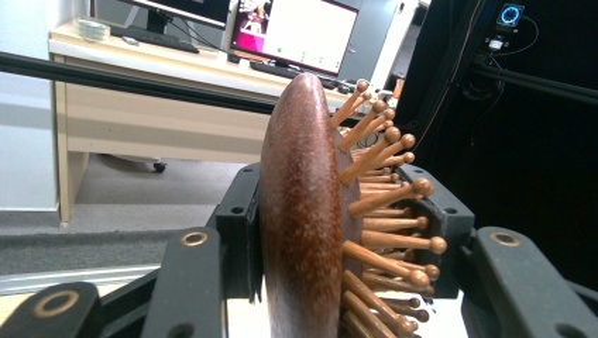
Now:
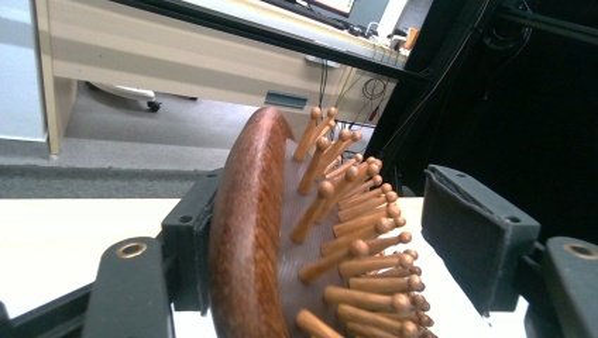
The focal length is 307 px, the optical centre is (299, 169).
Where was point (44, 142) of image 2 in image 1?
[55, 212]
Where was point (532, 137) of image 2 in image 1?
[520, 180]
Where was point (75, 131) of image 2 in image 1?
[85, 197]
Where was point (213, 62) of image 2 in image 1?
[213, 128]
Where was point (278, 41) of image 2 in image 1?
[269, 110]
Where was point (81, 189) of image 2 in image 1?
[87, 255]
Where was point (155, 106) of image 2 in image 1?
[161, 167]
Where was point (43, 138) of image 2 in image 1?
[54, 208]
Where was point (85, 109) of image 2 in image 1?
[95, 174]
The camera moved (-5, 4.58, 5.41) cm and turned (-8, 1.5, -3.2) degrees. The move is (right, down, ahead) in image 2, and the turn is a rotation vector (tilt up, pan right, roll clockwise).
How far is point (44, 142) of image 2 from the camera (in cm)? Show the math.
In image 1: (55, 212)
Lens distortion: small
With the camera's turn undone = (55, 212) rotated by (8, -1.5, 3.2) degrees = (42, 155)
Shift in y = 155 − 142 = 13 px
Pixels from centre = 155 − 169 = -14 px
Depth = (focal length × move down − pixels from centre × move ahead) ÷ shift = (307 × 4.58 − (-14) × 5.41) ÷ 13 = (1406.06 − (-75.74)) ÷ 13 = 1481.8 ÷ 13 = 114.0 cm
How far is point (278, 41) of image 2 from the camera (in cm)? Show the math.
In image 1: (269, 110)
Lens distortion: small
With the camera's turn undone = (269, 110) rotated by (8, -1.5, 3.2) degrees = (264, 62)
Shift in y = 62 − 41 = 21 px
Pixels from centre = 62 − 169 = -107 px
Depth = (focal length × move down − pixels from centre × move ahead) ÷ shift = (307 × 4.58 − (-107) × 5.41) ÷ 21 = (1406.06 − (-578.87)) ÷ 21 = 1984.93 ÷ 21 = 94.5 cm
